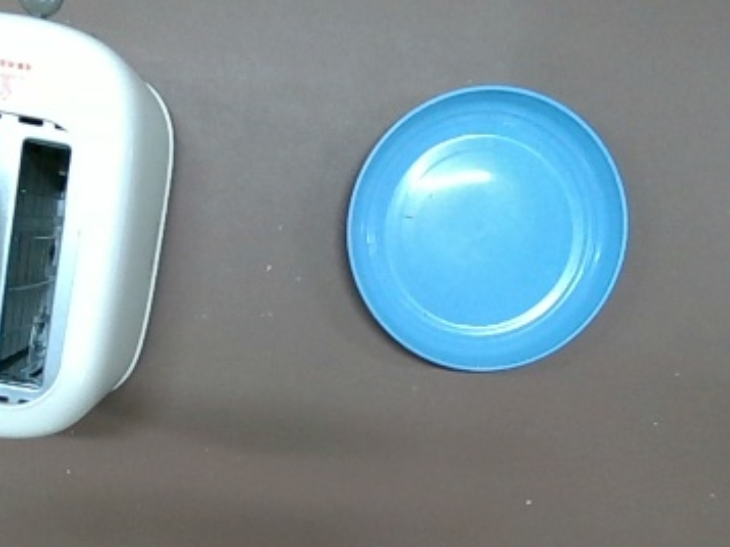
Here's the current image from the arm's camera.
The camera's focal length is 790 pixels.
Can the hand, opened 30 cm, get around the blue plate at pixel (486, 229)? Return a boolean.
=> true
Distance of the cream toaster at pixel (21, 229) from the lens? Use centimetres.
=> 42.7
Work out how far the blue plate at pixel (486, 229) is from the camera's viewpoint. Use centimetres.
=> 57.0
